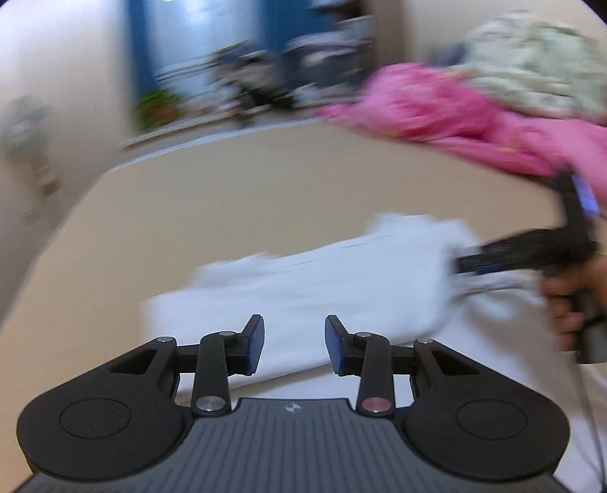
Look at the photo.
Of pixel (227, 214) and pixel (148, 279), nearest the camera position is pixel (148, 279).
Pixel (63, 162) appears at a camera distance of 1516 millimetres.
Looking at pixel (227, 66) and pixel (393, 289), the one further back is pixel (227, 66).
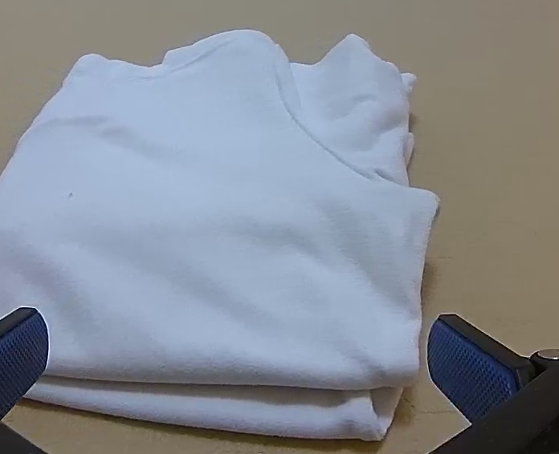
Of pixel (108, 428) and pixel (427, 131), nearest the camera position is pixel (108, 428).
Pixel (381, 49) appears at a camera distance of 551 millimetres.
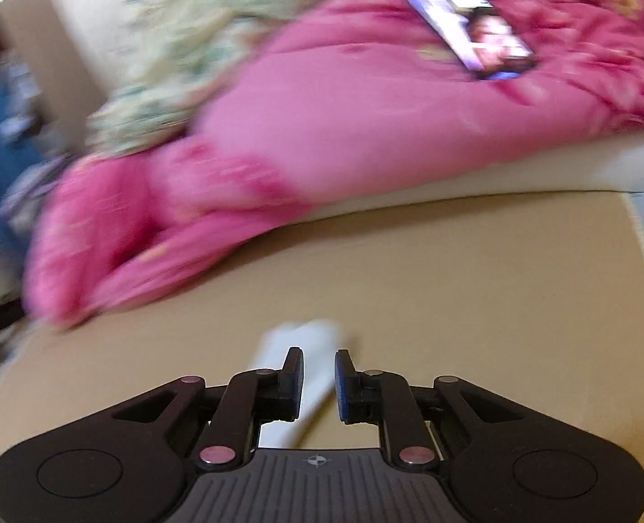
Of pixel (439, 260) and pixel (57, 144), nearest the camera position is pixel (439, 260).
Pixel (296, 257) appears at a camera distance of 413 millimetres.
